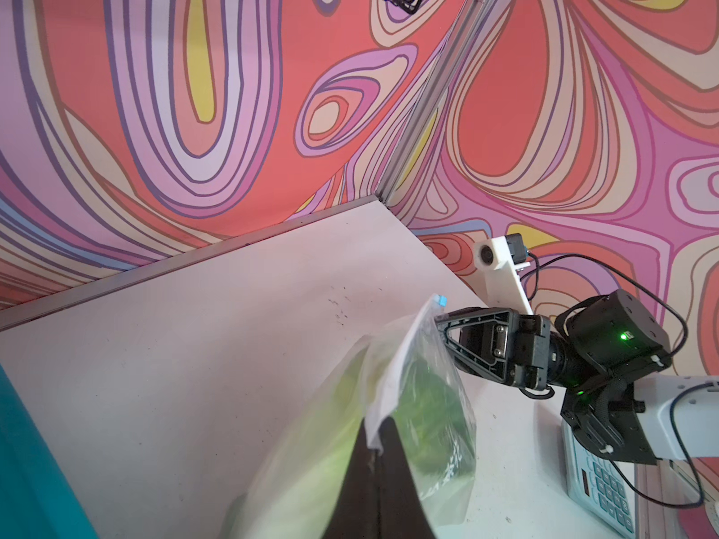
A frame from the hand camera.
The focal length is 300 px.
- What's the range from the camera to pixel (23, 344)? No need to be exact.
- Roughly 32 cm.
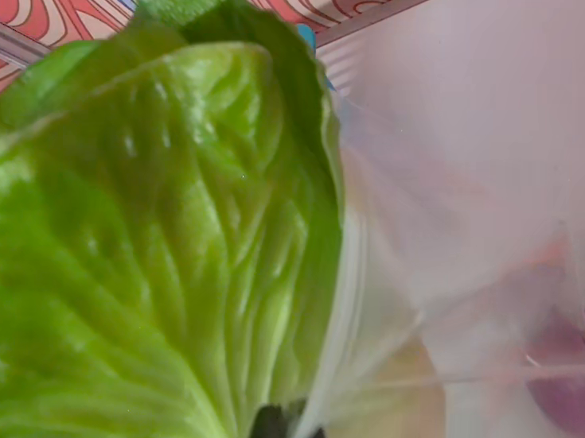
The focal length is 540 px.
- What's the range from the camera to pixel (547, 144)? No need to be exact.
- Roughly 40 cm.
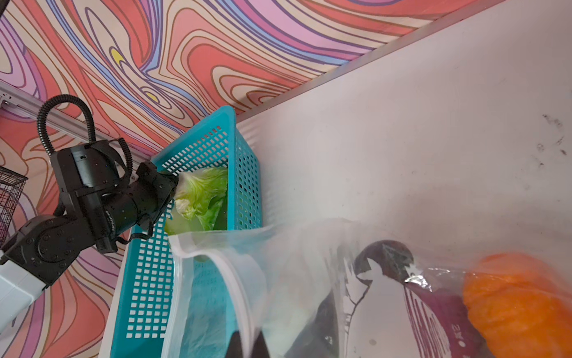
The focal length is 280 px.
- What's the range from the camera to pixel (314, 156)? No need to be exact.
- Roughly 43 cm.
